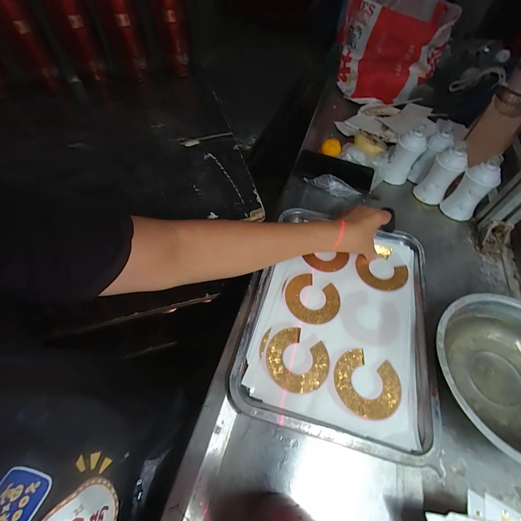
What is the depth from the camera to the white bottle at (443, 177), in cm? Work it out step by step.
Edge pixels: (465, 145), (421, 202)
Physical size across the view ≈ 14.3 cm
Size in pixels = √((465 − 421)² + (202 − 145)²) = 72 px
Focal length ≈ 270 px
Distance from the camera = focal length × physical size ÷ size in pixels = 270 × 14.3 ÷ 72 = 53.6 cm
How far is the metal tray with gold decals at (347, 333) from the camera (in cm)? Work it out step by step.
Edge pixels: (379, 230), (379, 458)
Physical size across the view ≈ 34.0 cm
Size in pixels = 458 − 230 = 228 px
Distance from the camera = focal length × physical size ÷ size in pixels = 270 × 34.0 ÷ 228 = 40.3 cm
